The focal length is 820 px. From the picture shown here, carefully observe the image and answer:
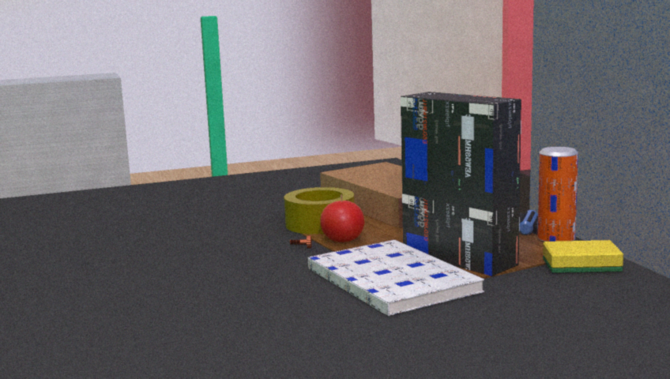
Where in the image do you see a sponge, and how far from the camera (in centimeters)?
(582, 257), 105.2 centimeters

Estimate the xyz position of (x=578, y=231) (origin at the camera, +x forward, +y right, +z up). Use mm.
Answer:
(1819, 539, -93)

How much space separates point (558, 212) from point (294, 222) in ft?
1.308

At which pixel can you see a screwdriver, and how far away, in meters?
(528, 222), 1.216 meters

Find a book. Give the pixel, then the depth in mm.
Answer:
(395, 276), 1020 mm

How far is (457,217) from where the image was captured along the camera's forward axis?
1078 mm

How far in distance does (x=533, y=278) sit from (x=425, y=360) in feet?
0.923

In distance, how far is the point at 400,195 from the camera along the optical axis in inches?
50.69

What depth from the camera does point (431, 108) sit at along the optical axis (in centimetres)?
107.7

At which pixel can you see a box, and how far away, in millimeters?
[462, 178], 1060 millimeters

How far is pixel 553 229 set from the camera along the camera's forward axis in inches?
45.91

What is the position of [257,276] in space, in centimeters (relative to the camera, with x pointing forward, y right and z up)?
(109.4, -10.3, -11.6)

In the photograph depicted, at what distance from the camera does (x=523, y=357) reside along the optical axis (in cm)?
82.7

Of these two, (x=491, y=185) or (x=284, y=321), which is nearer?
(x=284, y=321)

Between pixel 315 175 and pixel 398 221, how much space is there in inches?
17.37

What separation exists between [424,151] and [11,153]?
4.408ft

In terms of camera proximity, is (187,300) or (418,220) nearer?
(187,300)

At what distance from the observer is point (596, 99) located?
170.6cm

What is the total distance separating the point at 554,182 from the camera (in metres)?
1.151

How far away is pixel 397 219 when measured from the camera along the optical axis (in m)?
1.285

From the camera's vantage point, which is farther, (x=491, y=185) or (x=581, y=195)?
(x=581, y=195)
